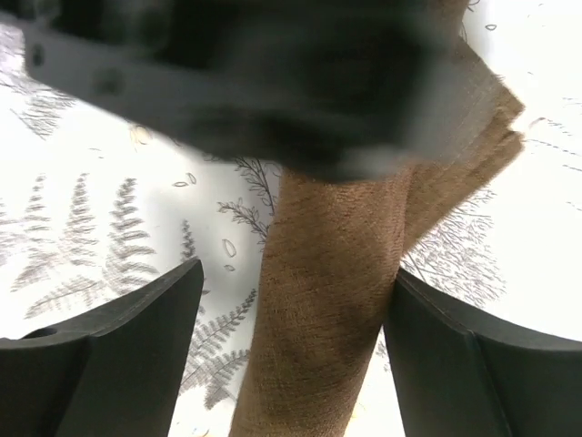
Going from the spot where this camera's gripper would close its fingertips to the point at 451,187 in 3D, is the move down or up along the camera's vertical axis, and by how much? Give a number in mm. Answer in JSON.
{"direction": "up", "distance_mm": 33}

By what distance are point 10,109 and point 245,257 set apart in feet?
0.37

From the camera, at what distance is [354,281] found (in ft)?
0.41

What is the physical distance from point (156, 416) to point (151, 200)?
86 millimetres

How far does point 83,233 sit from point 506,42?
190mm

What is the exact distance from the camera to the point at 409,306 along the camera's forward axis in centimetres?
10.8

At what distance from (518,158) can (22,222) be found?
214 millimetres

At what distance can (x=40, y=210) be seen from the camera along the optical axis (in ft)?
0.51

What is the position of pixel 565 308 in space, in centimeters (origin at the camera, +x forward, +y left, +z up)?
(16.0, -12.4, -3.9)

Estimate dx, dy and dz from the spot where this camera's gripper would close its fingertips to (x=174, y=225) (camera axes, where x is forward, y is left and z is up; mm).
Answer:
(6, 50, 18)

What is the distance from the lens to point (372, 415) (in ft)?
0.59

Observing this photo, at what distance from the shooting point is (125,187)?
152 millimetres

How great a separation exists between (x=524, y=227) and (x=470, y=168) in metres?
0.04

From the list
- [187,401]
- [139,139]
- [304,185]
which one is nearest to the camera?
[304,185]

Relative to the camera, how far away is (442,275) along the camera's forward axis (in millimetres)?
158

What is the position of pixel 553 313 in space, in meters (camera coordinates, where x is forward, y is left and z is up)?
(0.161, -0.119, -0.041)

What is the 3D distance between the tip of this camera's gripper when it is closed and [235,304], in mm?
35

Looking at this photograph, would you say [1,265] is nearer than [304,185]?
No

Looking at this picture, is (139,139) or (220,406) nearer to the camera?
(139,139)

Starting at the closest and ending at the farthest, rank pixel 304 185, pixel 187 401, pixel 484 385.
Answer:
pixel 484 385 < pixel 304 185 < pixel 187 401

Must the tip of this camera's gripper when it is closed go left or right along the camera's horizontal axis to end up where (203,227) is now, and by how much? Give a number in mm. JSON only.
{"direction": "left", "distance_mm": 37}

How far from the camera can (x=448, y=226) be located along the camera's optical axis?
15.2 centimetres

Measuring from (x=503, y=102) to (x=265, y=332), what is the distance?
0.13m

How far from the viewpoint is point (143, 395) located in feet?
0.30

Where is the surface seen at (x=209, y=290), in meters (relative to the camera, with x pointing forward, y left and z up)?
(0.163, 0.037, -0.031)

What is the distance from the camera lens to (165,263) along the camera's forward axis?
16.1cm

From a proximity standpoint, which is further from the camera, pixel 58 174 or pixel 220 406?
pixel 220 406
